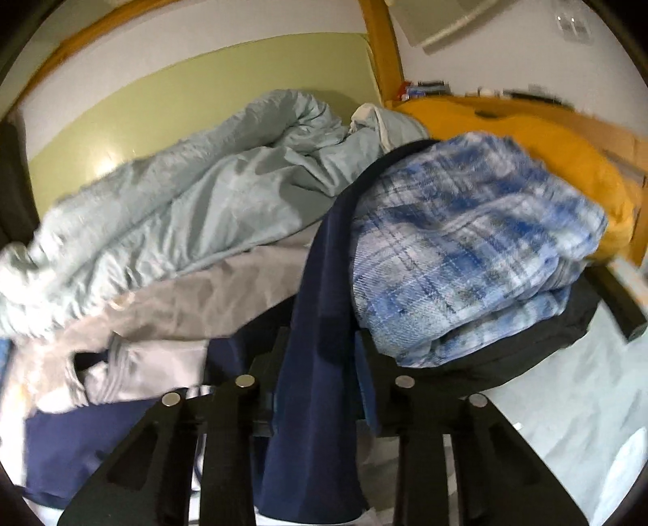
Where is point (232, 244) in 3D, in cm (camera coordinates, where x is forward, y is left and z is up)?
(44.6, 17.0, 4.8)

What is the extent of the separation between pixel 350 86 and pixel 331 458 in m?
1.020

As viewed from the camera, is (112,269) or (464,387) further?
(112,269)

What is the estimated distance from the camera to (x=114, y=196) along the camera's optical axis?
1.206 ft

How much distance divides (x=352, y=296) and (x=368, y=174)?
105 millimetres

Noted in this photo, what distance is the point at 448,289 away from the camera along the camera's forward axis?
10.1 centimetres

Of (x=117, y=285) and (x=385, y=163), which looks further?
(x=117, y=285)

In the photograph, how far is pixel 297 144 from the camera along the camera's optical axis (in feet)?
1.853

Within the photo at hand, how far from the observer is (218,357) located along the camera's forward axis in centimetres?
25.4

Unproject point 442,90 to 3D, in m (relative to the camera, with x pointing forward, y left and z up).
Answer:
(0.577, -0.385, 0.578)

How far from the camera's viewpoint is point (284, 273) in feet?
1.223

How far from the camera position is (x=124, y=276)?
377mm

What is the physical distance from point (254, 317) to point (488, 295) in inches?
9.90

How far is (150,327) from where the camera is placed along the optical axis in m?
0.325

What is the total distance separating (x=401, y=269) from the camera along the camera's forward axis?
0.113m

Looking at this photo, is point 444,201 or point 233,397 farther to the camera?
point 444,201

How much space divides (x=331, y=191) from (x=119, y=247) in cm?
47.2

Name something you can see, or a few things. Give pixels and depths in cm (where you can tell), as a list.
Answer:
- folded blue plaid garment (466, 251): 10.6 cm
- navy fabric band (320, 283)
